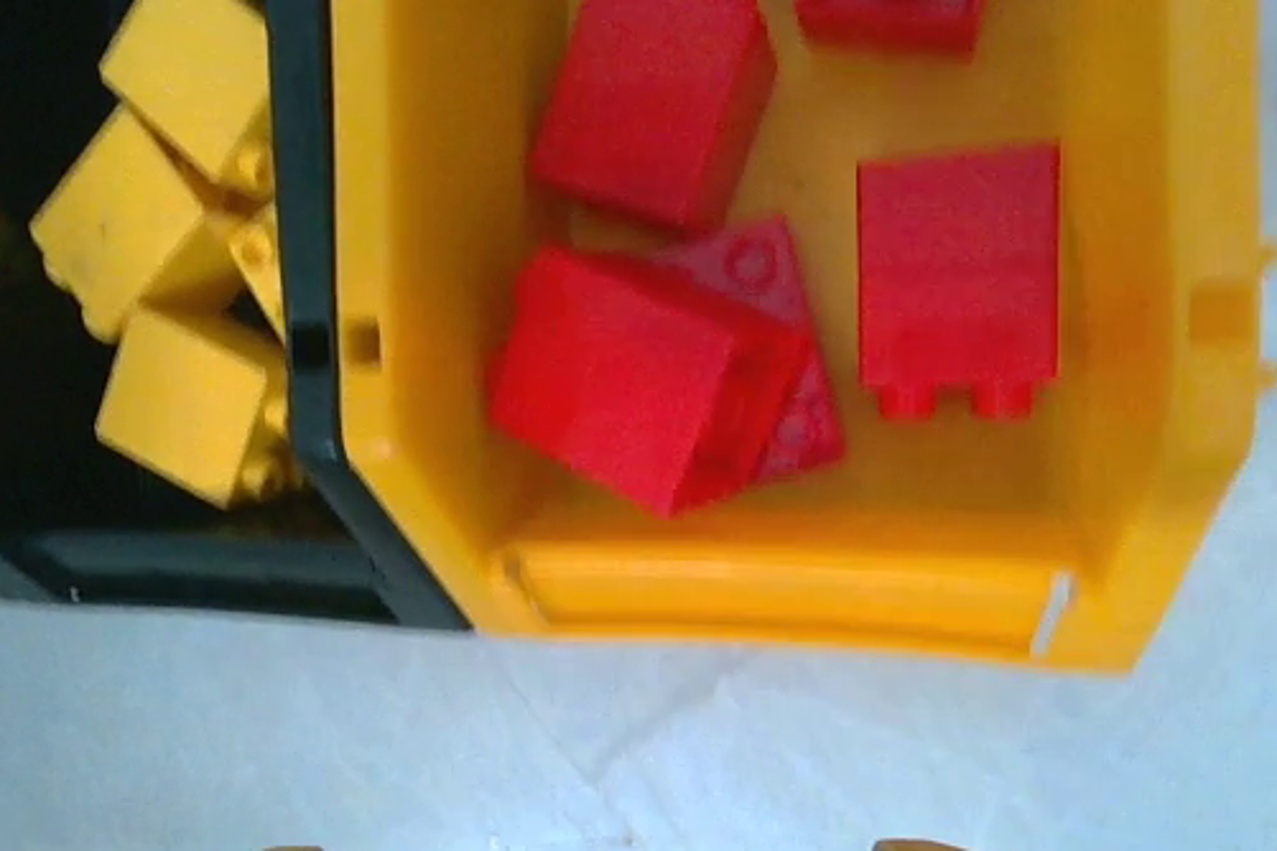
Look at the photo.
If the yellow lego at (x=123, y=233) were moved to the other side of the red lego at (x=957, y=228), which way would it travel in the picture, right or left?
Right.
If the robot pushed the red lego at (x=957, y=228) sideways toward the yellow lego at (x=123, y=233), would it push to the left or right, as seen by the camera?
Left.
